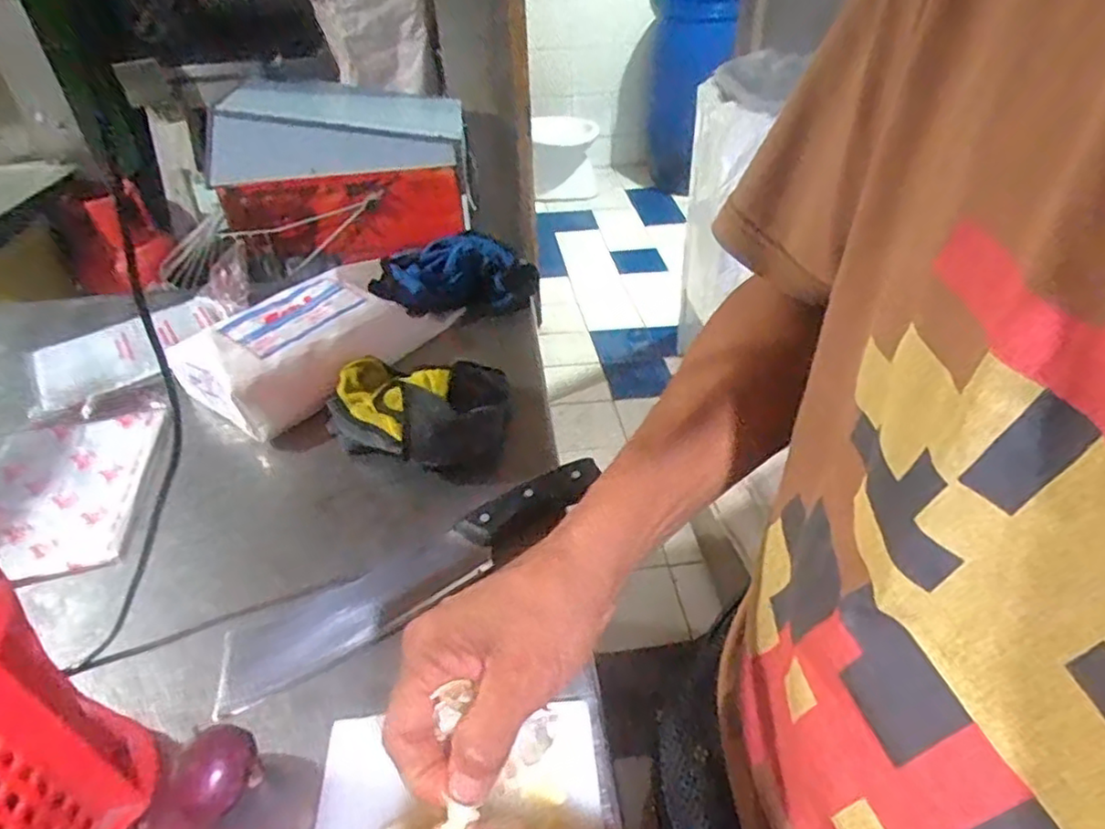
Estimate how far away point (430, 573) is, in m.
0.458
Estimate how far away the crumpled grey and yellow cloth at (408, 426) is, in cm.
58.0
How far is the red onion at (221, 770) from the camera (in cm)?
35.8
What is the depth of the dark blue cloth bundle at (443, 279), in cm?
77.7
